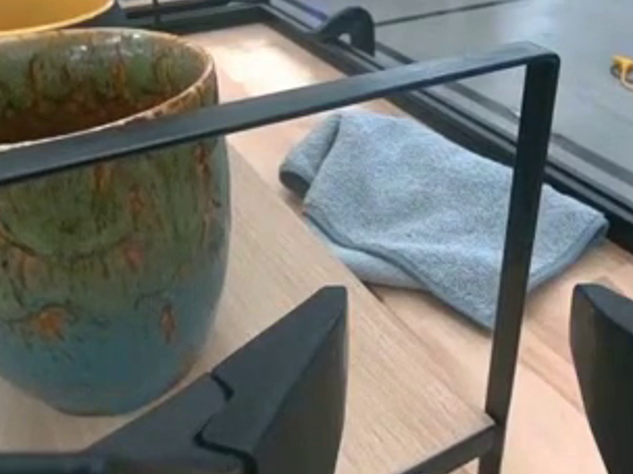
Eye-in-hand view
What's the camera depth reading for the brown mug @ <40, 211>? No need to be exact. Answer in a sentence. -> The brown mug @ <40, 211> appears at a camera distance of 18 cm.
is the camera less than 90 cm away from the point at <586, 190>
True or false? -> True
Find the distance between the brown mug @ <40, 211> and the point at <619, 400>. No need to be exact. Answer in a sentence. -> distance from the brown mug @ <40, 211> to the point at <619, 400> is roughly 15 cm
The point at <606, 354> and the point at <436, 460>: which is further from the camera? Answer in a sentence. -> Looking at the point at <606, 354> and the point at <436, 460>, the one further back is the point at <436, 460>.
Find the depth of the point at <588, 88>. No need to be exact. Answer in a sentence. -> The camera sees the point at <588, 88> at a depth of 287 cm.
